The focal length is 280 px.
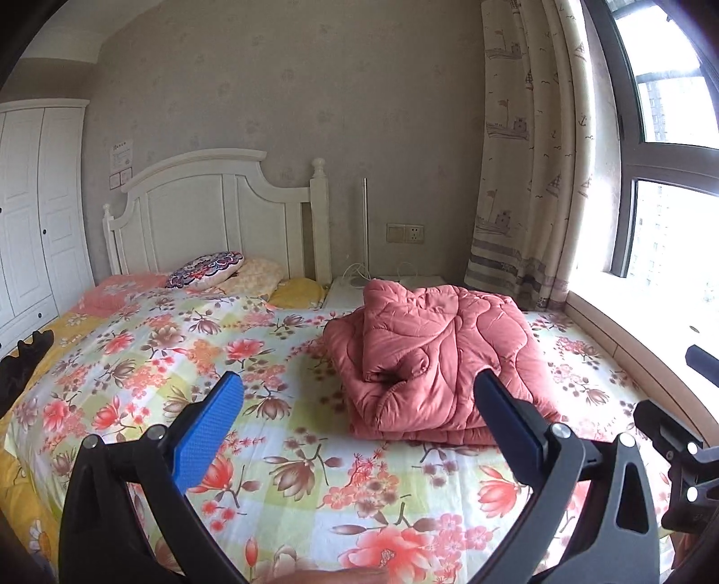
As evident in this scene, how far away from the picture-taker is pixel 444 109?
1003mm

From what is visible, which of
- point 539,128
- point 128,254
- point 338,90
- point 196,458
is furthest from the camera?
point 128,254

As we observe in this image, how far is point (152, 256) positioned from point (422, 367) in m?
1.68

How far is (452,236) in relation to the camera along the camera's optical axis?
48.46 inches

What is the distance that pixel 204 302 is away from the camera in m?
0.57

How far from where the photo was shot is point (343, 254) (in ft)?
4.23

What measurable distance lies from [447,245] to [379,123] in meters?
0.65

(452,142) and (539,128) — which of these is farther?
(452,142)

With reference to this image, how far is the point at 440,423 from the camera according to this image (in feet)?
0.80

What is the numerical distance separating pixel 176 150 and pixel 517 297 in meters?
1.75

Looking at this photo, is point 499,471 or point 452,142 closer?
point 499,471

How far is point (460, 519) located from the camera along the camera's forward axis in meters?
0.19

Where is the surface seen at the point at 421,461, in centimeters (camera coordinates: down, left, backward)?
(19.0, -7.2, -27.2)

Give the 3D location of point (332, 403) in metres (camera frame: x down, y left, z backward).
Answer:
(0.152, 0.036, -0.370)

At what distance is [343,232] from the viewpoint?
125.4cm

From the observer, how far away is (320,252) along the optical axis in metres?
1.25

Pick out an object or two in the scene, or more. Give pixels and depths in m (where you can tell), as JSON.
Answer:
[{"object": "curtain", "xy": [526, 180]}, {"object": "pink quilted padded garment", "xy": [432, 355], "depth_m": 0.290}, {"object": "white wardrobe", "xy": [32, 211]}, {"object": "floral bedsheet", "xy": [180, 351], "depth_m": 0.424}, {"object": "white headboard", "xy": [216, 211], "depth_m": 1.208}, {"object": "white nightstand", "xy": [344, 296], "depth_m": 1.093}]

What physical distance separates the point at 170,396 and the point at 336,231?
1.04 meters
